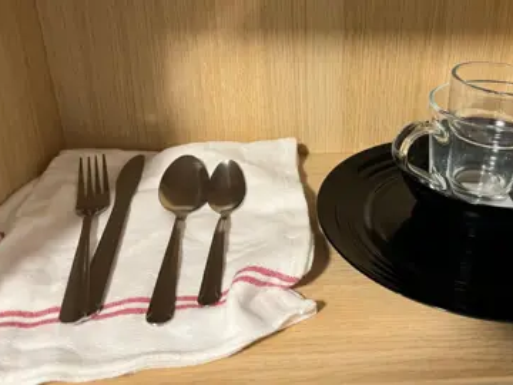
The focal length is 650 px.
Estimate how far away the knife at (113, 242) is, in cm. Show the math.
Edge pixels: (136, 155), (88, 313)
Actual size parallel to the image plane ≈ 13.2 cm
Apparent size = sqrt((136 - 88)^2 + (313 - 155)^2) = 165 px
Distance from the camera = focal length * actual size / apparent size = 650 * 13.2 / 165 = 52.0 cm
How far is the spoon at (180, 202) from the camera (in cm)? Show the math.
Edge pixels: (186, 155), (163, 323)
Actual size parallel to the image plane ≈ 14.6 cm
Apparent size = sqrt((186 - 163)^2 + (323 - 155)^2) = 170 px
Distance from the camera = focal length * actual size / apparent size = 650 * 14.6 / 170 = 55.8 cm
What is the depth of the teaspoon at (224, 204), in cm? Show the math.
Edge pixels: (228, 160), (216, 303)
Actual size parallel to the image plane ≈ 12.3 cm
Apparent size = sqrt((228 - 216)^2 + (303 - 160)^2) = 144 px
Distance from the camera = focal length * actual size / apparent size = 650 * 12.3 / 144 = 55.5 cm
